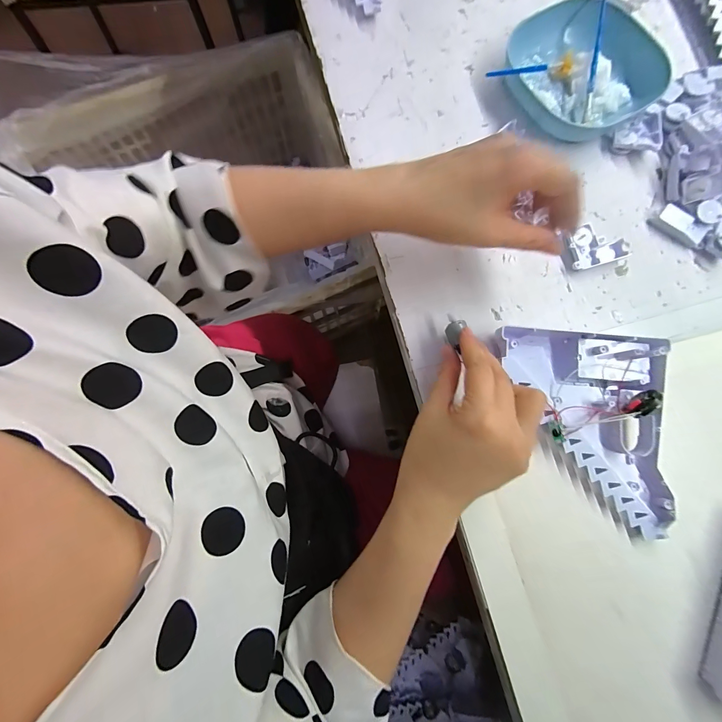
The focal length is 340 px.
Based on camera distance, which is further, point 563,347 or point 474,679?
point 474,679

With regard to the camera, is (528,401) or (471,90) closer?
(528,401)

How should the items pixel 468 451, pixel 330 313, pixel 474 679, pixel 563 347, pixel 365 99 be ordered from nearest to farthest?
pixel 468 451
pixel 563 347
pixel 365 99
pixel 474 679
pixel 330 313

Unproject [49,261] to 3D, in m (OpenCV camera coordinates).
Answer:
(-0.170, -0.054, 0.184)

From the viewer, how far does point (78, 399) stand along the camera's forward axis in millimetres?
197

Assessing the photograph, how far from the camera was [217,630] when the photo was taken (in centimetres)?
21.6

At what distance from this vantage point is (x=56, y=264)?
0.612 feet

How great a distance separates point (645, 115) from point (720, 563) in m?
0.42

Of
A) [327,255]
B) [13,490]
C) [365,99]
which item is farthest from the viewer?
[327,255]

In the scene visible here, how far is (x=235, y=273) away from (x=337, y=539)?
285 mm

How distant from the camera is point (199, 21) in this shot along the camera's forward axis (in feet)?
2.88

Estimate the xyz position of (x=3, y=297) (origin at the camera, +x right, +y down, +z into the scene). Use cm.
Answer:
(-18.9, -3.4, 17.8)

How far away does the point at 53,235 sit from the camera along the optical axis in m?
0.18

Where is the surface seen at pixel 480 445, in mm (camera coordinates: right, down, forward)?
(76, 54, 215)

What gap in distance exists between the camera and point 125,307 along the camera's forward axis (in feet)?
0.73

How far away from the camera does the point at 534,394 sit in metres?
0.24

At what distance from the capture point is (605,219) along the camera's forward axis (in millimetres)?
328

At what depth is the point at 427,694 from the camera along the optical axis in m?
0.55

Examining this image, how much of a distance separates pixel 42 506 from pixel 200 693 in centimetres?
13.9

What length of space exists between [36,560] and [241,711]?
0.481ft

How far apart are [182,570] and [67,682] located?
0.07m

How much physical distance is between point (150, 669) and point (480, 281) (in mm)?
354

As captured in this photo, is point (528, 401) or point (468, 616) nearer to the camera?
point (528, 401)
